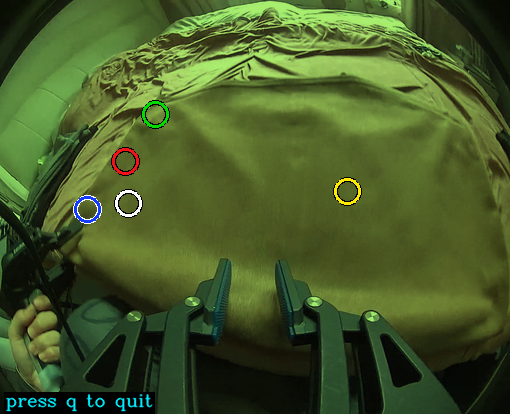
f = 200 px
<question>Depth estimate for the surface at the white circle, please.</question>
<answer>222 mm</answer>
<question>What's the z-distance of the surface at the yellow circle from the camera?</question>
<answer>170 mm</answer>
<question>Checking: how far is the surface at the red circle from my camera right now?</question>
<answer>251 mm</answer>
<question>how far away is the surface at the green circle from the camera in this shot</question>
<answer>282 mm</answer>
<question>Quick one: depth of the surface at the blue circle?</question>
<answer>225 mm</answer>
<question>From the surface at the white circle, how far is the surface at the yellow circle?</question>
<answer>248 mm</answer>
